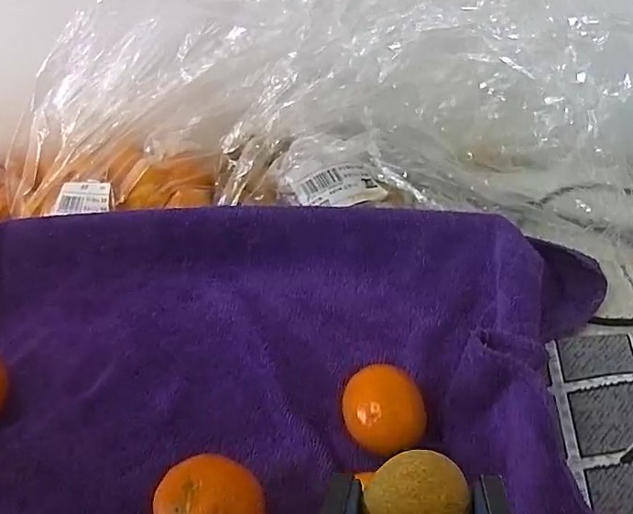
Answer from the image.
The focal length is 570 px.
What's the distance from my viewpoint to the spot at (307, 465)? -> 20.8 centimeters
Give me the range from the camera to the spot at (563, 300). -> 26.2 centimeters
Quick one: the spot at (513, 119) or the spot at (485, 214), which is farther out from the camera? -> The spot at (513, 119)
